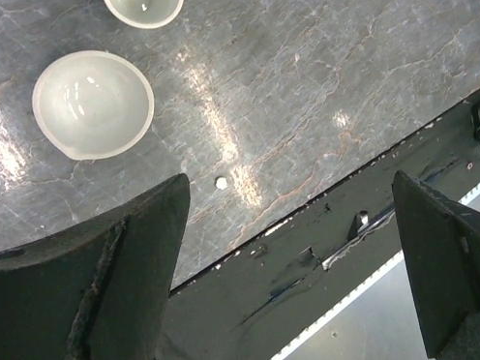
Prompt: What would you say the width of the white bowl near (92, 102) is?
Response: I'd estimate 6.5 cm.

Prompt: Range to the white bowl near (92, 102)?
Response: Close to 22.9 cm.

